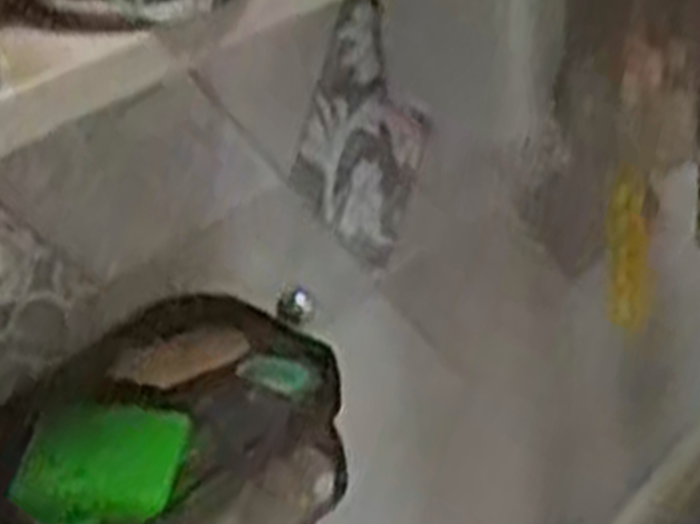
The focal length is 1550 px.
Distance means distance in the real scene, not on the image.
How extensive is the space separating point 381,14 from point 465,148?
8.2 cm

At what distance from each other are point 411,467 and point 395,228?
5.86 inches

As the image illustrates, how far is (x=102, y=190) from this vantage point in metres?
0.574

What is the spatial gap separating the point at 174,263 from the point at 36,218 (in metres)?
0.081

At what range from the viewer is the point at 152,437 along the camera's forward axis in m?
0.549

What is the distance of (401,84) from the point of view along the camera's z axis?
0.666 metres

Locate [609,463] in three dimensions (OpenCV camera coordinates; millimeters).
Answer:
(150, 117, 889)

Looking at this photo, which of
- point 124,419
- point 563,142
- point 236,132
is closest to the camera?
point 124,419

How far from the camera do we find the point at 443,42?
64.5 centimetres

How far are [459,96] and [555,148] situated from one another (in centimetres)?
6.2

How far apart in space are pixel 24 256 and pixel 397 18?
0.189 meters

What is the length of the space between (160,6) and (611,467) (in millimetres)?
551

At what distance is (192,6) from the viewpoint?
16.41 inches

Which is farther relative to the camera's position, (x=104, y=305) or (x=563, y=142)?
(x=563, y=142)

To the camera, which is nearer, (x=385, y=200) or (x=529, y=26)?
(x=529, y=26)

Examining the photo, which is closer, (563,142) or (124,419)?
(124,419)

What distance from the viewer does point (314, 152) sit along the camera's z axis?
653 mm

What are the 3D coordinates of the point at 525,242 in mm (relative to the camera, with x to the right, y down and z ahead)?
(86, -10, 755)

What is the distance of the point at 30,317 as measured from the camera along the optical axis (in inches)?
21.99

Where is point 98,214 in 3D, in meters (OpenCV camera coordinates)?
(-0.091, -0.017, 0.578)

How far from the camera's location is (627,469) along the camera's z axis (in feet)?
2.971

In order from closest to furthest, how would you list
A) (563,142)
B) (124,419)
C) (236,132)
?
1. (124,419)
2. (236,132)
3. (563,142)

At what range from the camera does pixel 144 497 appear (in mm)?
534
